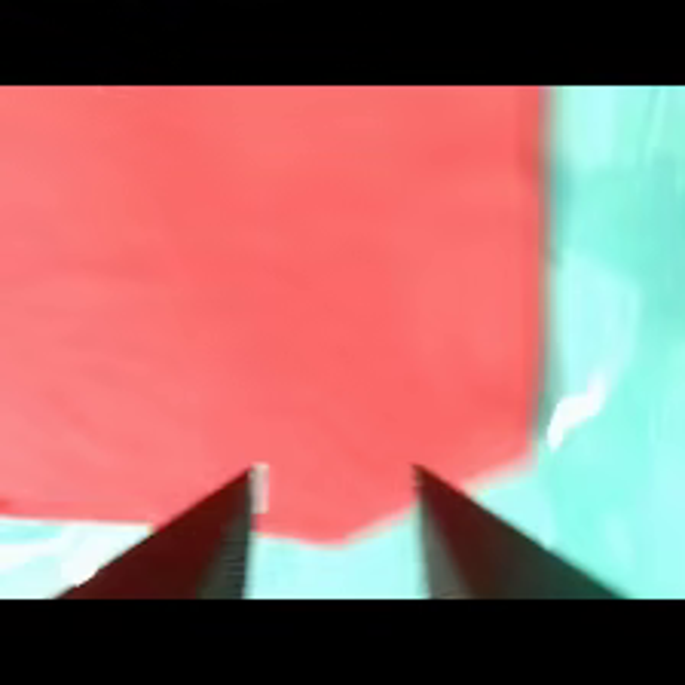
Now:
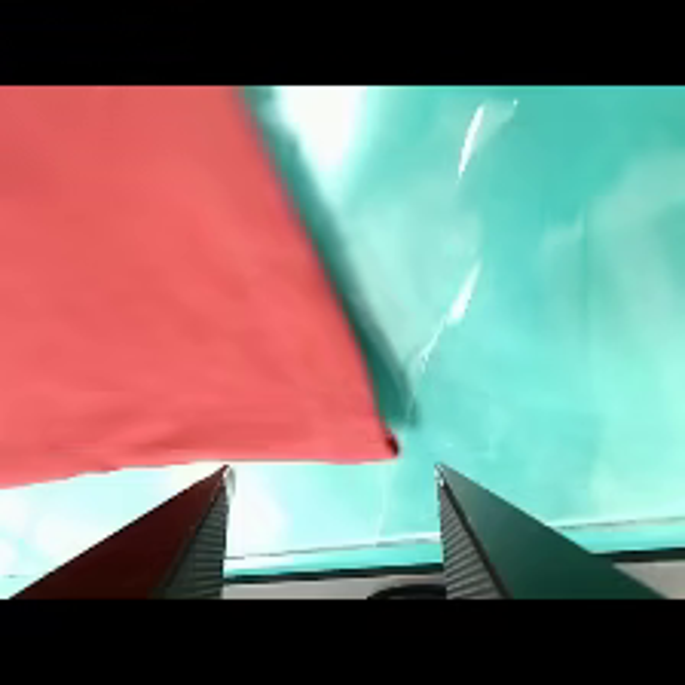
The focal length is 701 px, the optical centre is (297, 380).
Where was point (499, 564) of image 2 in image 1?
on the gripper
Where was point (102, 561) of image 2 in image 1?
on the gripper
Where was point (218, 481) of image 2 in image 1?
on the gripper
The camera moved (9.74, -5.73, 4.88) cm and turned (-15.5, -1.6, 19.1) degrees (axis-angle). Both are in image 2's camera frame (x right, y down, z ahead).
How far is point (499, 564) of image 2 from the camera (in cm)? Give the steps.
Same point in image 1: it moves with the camera, so can't triangulate
Estimated depth ≈ 12.0 cm
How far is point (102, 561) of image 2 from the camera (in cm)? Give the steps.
Same point in image 1: it moves with the camera, so can't triangulate
Estimated depth ≈ 11.6 cm
